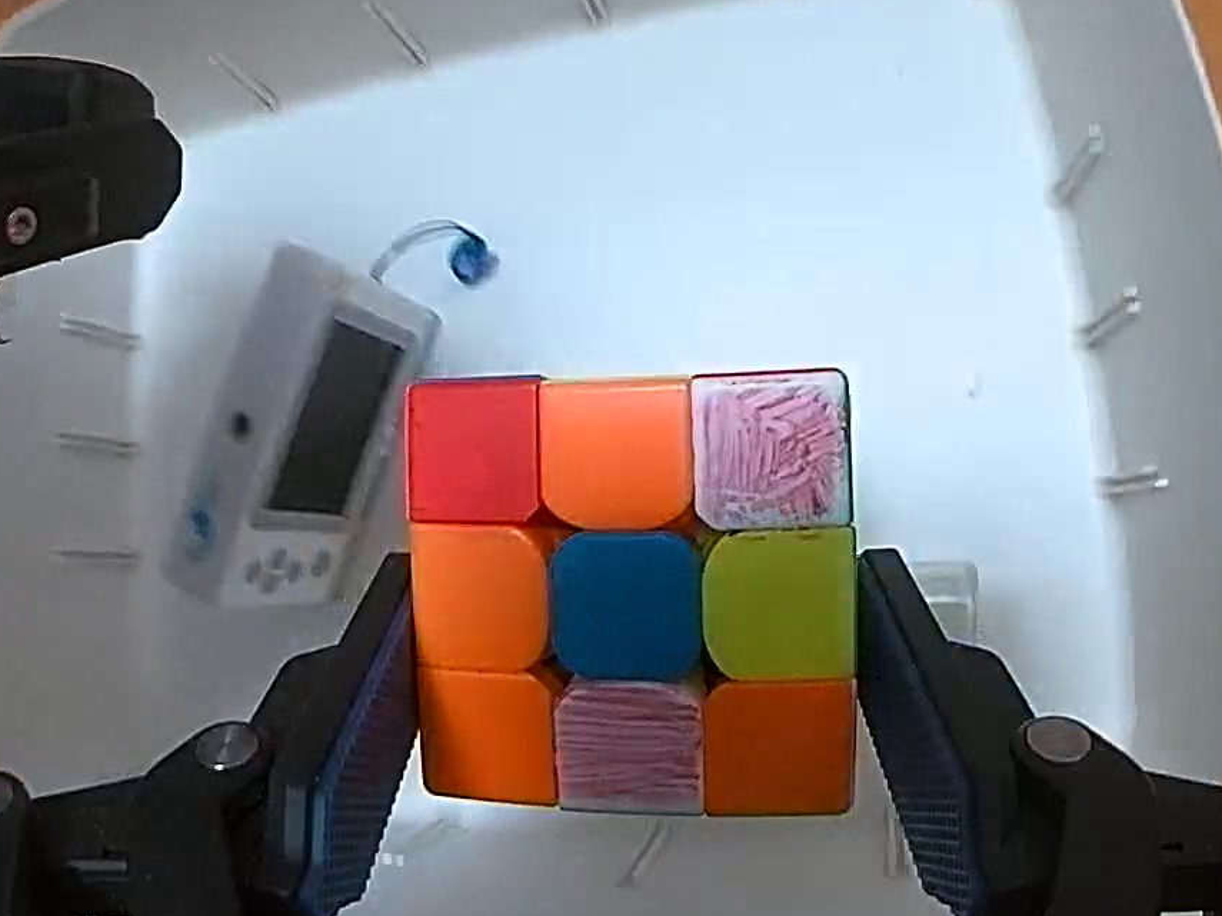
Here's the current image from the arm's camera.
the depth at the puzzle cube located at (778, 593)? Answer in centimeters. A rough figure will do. Maybe 10 centimeters.
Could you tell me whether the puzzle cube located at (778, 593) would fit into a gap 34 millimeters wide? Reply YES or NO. YES
